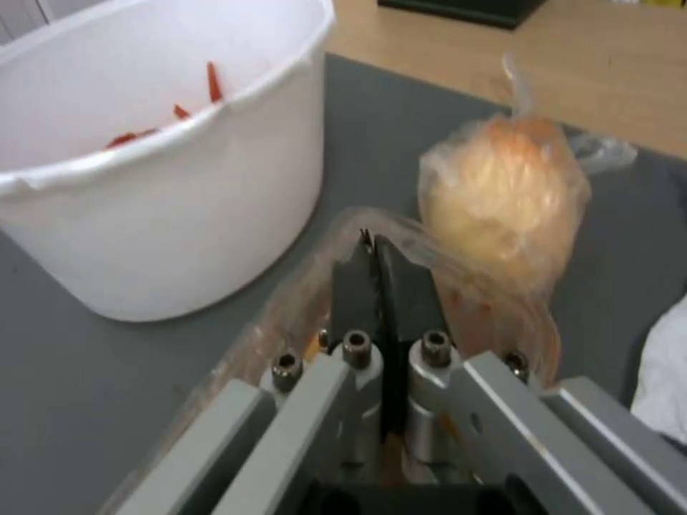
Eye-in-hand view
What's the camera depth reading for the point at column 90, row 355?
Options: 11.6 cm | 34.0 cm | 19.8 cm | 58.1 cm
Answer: 19.8 cm
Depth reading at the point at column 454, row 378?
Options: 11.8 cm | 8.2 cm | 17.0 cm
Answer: 8.2 cm
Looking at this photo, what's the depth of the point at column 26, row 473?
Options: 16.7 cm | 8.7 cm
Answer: 16.7 cm
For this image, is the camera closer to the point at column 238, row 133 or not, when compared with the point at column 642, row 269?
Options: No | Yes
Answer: Yes
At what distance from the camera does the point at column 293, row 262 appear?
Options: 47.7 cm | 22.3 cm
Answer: 22.3 cm
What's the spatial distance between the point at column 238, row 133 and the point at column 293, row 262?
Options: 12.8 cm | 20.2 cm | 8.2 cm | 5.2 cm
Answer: 8.2 cm
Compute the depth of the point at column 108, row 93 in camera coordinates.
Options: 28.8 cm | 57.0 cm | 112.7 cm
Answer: 28.8 cm
